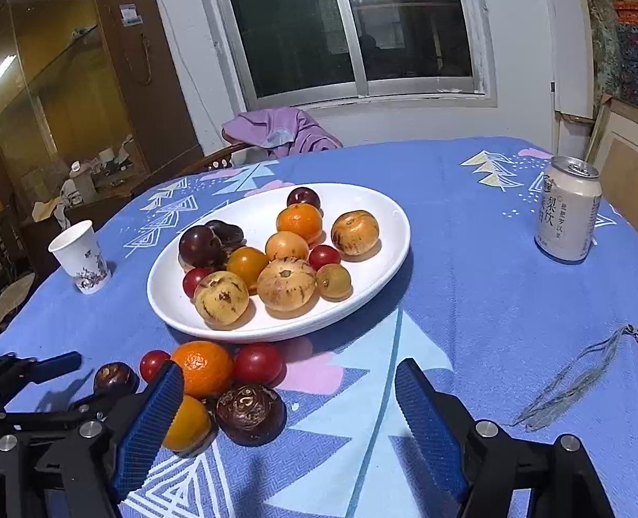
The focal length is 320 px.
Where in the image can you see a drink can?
(567,209)

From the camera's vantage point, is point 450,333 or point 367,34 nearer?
point 450,333

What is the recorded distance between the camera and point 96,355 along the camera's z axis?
10.13 inches

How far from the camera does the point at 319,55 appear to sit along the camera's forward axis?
1284 millimetres

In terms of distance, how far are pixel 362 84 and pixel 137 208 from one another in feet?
3.713

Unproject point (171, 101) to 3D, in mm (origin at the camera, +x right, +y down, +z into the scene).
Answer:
(-649, -733, 1237)

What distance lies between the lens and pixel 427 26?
1.092 m

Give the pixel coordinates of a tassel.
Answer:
[574, 393]

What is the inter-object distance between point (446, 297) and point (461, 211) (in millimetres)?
150

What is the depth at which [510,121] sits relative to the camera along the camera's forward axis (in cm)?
113.3

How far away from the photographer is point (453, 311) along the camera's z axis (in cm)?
23.8

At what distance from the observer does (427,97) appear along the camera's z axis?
1.201 m

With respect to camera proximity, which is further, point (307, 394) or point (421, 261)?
point (421, 261)

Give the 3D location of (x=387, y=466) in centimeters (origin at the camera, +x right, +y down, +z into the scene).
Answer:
(4.0, 11.3, 14.9)

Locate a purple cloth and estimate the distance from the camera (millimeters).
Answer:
(278, 129), 1093 millimeters

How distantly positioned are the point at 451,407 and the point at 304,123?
1126mm

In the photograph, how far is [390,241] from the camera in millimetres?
293

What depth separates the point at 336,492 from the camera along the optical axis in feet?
0.462

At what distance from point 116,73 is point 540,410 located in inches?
55.09

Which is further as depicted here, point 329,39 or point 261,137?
point 329,39
